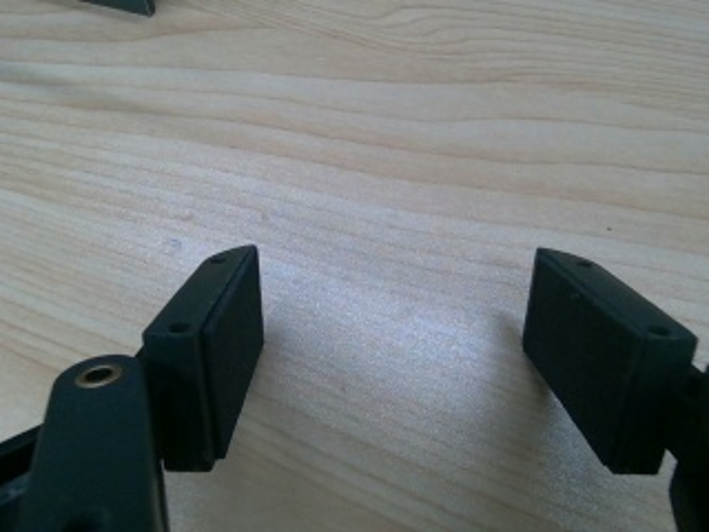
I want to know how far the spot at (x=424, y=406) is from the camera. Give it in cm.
10.2
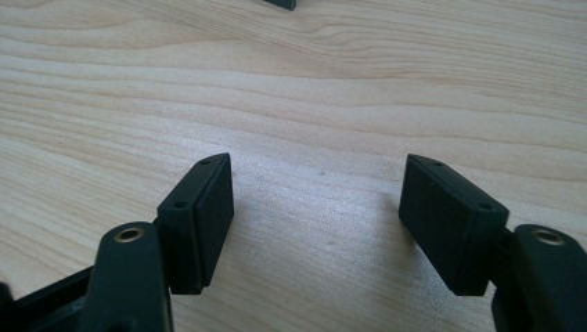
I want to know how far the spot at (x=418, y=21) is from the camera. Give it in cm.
15.8
